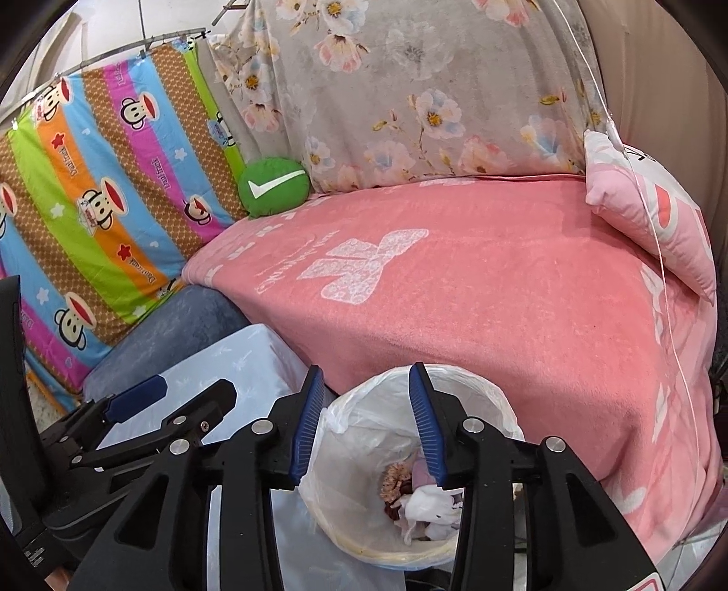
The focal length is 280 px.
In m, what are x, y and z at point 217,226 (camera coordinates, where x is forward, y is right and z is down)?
(1.153, -0.696, -0.370)

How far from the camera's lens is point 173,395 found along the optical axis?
47.6 centimetres

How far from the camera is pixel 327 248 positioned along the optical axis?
70.1 cm

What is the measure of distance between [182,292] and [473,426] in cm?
124.2

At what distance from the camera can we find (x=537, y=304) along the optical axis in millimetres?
343

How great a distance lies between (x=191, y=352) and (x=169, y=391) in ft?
1.012

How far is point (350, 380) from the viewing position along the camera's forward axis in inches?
21.17

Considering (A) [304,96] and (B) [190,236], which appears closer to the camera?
(A) [304,96]

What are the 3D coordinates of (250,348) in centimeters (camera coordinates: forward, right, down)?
(53.8, -23.7, 8.9)

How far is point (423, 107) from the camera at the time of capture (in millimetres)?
711

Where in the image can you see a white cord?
[655,227]

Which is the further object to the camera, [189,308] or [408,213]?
[189,308]

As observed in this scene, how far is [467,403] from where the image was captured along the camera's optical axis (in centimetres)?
34.0

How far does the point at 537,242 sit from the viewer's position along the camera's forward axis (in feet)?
1.454

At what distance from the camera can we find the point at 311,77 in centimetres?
79.4

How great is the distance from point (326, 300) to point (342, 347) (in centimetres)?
9.0

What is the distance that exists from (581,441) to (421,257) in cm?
42.6
